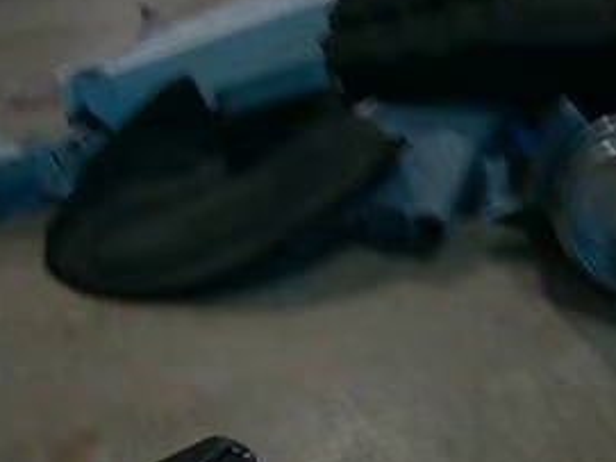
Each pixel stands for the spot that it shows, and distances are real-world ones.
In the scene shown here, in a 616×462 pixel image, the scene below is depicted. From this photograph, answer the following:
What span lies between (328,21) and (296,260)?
10.7 centimetres

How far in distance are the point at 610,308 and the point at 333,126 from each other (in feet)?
0.370

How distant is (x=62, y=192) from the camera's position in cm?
33.9

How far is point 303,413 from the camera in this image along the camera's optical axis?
0.229 metres

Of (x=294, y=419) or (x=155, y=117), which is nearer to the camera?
(x=294, y=419)

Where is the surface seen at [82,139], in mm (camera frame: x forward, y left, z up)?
(347, 77, 30)

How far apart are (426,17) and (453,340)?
0.131m

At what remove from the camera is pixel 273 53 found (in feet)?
1.173

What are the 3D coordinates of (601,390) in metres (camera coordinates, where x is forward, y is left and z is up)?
(0.227, -0.074, -0.040)

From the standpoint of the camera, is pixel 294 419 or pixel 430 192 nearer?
pixel 294 419

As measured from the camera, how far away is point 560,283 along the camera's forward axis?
270mm

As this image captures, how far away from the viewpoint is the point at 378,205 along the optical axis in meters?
0.298

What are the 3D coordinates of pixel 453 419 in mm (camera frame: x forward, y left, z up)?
(222, -35, -46)

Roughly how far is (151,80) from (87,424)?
0.527ft

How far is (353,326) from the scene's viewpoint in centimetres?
26.0

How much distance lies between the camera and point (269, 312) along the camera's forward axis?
0.269 metres

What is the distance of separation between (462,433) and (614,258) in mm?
76

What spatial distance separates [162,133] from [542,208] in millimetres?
139

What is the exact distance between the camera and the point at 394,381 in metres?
0.237

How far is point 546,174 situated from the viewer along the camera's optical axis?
0.283 m

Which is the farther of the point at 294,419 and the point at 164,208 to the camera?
the point at 164,208
